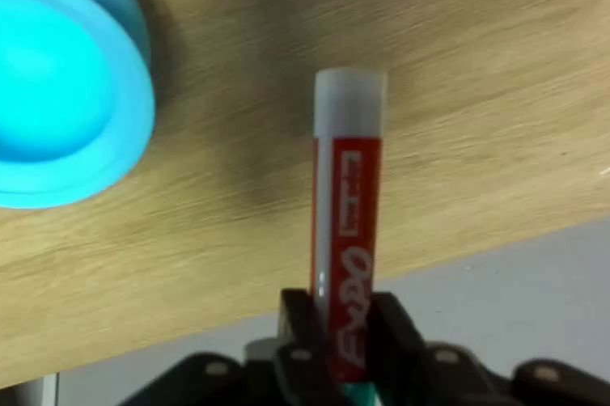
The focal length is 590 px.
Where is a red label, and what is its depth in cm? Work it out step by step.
Position in the image: (357, 151)
Edges: (349, 382), (357, 138)
Apparent size = √((357 − 349)² + (382 − 138)²) = 244 px
True size ≈ 6.3 cm
Depth = focal length × true size ÷ apparent size = 590 × 6.3 ÷ 244 = 15.2 cm
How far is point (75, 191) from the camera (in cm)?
22.9
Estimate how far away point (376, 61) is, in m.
0.28
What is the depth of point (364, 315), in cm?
15.6
